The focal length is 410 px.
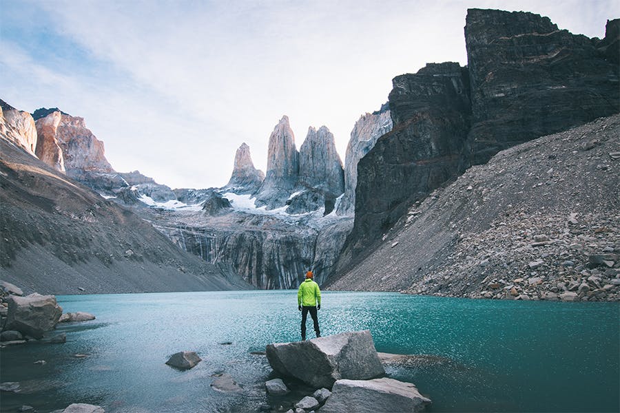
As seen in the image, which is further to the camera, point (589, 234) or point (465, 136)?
point (465, 136)

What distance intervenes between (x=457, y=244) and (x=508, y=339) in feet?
97.7

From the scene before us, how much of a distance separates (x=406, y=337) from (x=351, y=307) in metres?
13.5

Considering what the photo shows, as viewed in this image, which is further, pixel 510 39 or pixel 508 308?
pixel 510 39

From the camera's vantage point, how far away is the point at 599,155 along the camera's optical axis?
41094mm

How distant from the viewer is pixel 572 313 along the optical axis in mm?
19422

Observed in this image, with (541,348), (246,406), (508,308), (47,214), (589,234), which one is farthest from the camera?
(47,214)

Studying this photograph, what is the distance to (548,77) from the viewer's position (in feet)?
224

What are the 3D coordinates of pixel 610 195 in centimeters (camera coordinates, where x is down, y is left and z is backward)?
(-91, -2554, -3484)

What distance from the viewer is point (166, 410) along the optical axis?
342 inches

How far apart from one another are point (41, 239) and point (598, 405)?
72.6 meters

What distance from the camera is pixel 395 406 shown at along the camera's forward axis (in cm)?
805

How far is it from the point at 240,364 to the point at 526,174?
44013 mm

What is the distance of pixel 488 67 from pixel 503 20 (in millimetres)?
10864

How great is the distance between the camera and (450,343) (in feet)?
49.5

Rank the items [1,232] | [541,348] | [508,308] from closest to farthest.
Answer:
[541,348], [508,308], [1,232]

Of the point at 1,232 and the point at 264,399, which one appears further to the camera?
the point at 1,232

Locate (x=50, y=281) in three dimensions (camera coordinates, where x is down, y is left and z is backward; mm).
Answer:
(10147, 35210, -55688)

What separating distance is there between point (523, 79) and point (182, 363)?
74.5 metres

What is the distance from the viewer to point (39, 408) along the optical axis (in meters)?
8.66

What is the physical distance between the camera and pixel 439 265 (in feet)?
137

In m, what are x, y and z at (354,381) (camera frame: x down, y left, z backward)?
(3.79, -0.96, -8.86)

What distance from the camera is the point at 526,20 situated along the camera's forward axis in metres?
75.4
